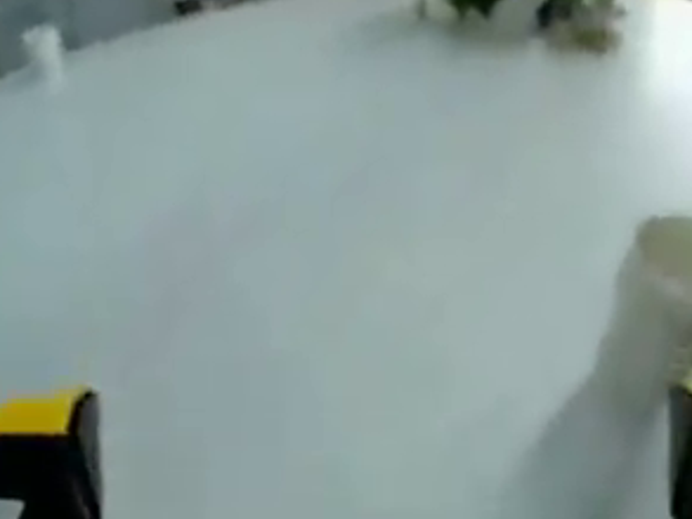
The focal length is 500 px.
As the crow flies, the surface at column 15, row 57 to the surface at column 190, row 220 is 30.0 inches.
Comparing how far the surface at column 683, row 142 and the surface at column 22, row 234 are from the camera, the nearer is the surface at column 22, row 234.
From the viewpoint of this photo, the surface at column 190, row 220 is 16.7 inches away.
